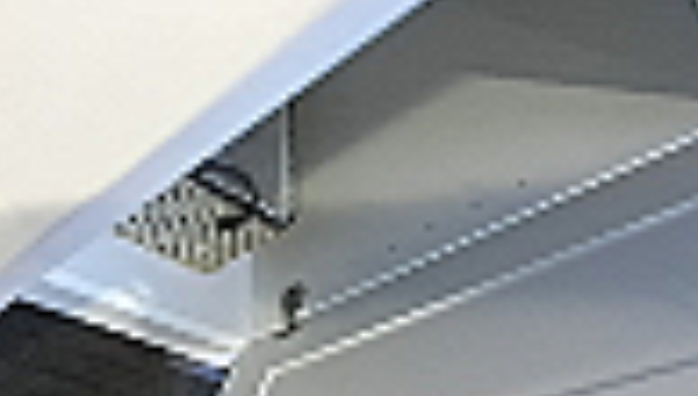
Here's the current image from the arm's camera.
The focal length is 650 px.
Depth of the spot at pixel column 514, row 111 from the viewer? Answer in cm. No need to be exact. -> 86 centimetres
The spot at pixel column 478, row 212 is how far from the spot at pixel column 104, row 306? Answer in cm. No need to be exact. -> 52 centimetres
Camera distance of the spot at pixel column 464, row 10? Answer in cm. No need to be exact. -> 100 centimetres
